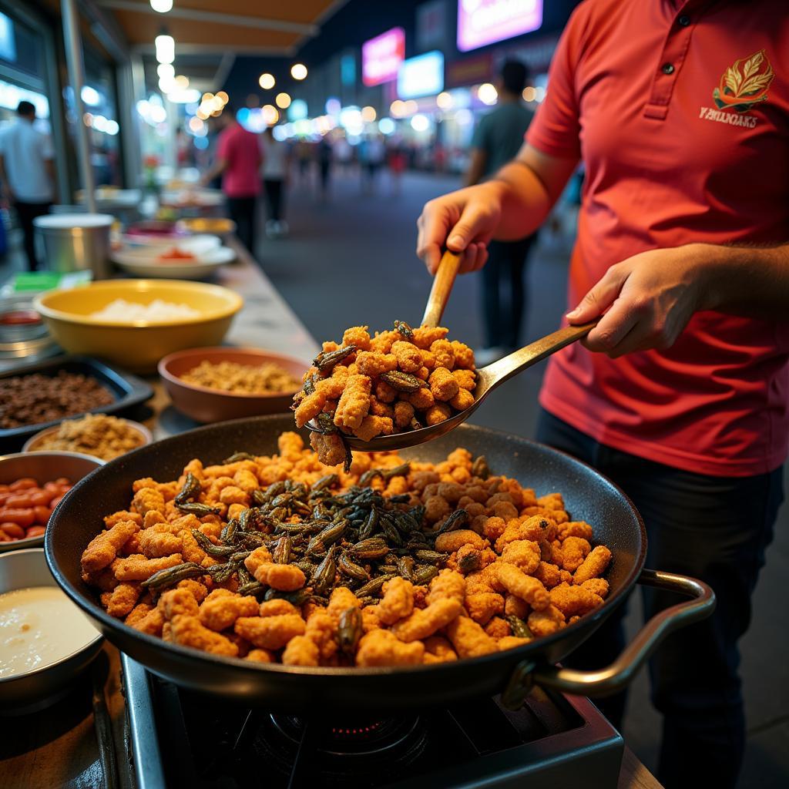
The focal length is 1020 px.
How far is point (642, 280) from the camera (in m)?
0.89
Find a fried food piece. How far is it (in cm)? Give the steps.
Location: (270, 629)
Edge pixels: (234, 630), (306, 628)
Apparent size = √((306 - 234)² + (630 - 628)²) = 72 px
Real size ≈ 5.5 cm
Distance = focal length · real size / apparent size = 1020 · 5.5 / 72 = 77.9 cm
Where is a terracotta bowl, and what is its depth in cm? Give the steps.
Location: (219, 399)
Edge pixels: (163, 382), (299, 387)
Apparent size = √((299 - 163)² + (387 - 382)²) = 136 px
Real size ≈ 16.6 cm
Distance = focal length · real size / apparent size = 1020 · 16.6 / 136 = 124.5 cm
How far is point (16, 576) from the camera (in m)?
0.94
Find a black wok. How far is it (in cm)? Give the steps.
Location: (381, 681)
Edge pixels: (50, 562), (713, 605)
Apparent size = √((713 - 50)² + (605 - 562)²) = 664 px
Real size ≈ 50.1 cm
Distance = focal length · real size / apparent size = 1020 · 50.1 / 664 = 77.0 cm
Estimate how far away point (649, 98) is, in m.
1.05
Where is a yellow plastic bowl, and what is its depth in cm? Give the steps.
Location: (138, 333)
Edge pixels: (46, 323), (240, 307)
Apparent size = √((240 - 46)² + (323 - 307)²) = 195 px
Real size ≈ 27.9 cm
Distance = focal length · real size / apparent size = 1020 · 27.9 / 195 = 145.9 cm
